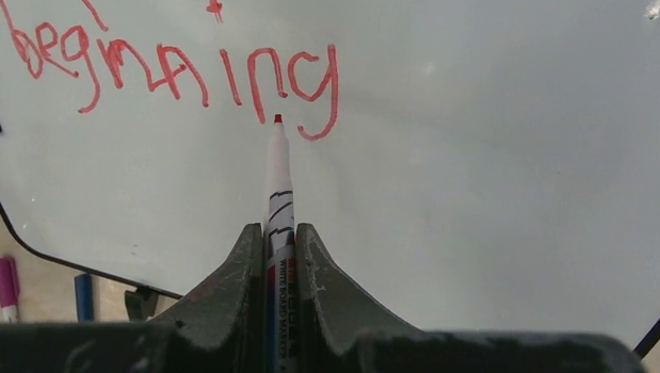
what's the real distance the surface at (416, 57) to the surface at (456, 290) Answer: Just about 13 centimeters.
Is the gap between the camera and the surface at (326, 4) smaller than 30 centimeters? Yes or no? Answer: yes
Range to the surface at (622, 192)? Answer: It's 19 centimeters away.
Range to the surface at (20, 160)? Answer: About 28 centimeters from the camera.
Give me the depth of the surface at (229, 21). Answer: Looks like 19 centimeters.
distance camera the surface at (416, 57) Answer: The depth is 18 centimeters.
